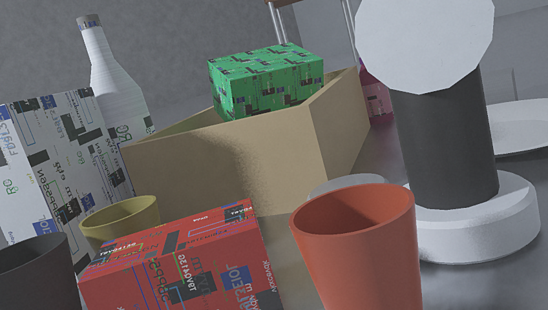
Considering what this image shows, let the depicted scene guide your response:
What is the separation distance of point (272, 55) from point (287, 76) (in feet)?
0.214

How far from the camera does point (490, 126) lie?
0.614m

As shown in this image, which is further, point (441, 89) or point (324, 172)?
point (324, 172)

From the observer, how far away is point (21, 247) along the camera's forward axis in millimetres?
409

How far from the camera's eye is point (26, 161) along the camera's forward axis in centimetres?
43.8

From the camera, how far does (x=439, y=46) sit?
28.6cm

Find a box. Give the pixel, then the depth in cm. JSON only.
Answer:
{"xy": [57, 169], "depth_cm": 47.9}

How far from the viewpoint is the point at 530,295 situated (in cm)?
26.8

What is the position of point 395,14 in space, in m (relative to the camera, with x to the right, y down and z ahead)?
(0.080, -0.093, 0.289)

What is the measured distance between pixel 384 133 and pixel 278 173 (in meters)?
0.321

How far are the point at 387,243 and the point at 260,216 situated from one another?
0.322 metres

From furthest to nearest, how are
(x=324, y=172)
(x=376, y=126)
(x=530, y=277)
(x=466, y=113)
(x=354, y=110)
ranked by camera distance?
(x=376, y=126), (x=354, y=110), (x=324, y=172), (x=466, y=113), (x=530, y=277)

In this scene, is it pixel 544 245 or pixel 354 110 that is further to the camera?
pixel 354 110

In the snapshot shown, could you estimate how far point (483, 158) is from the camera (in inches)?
12.69

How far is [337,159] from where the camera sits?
544 mm

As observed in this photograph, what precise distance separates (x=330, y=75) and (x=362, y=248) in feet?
2.090

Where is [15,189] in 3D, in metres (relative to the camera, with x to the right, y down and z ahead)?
(-0.265, 0.035, 0.447)

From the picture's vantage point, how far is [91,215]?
0.448 m

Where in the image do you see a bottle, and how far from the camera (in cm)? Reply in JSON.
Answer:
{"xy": [375, 97], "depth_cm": 82.8}
